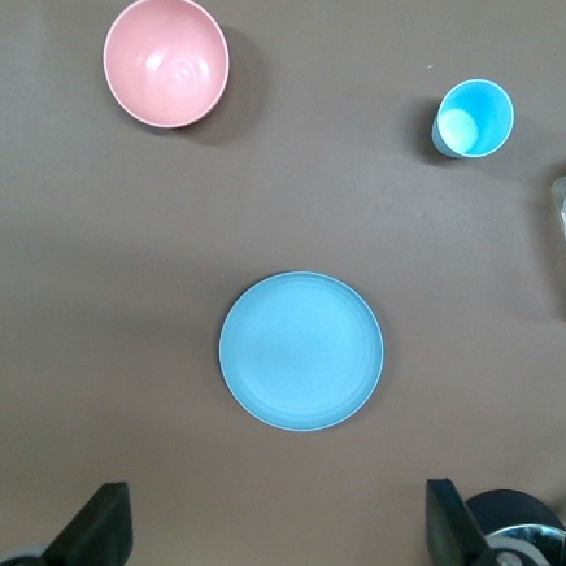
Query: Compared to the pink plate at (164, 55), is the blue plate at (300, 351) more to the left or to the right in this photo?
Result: right
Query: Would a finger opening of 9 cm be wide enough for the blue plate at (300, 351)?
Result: no
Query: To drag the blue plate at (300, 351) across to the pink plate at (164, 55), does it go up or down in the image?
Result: up
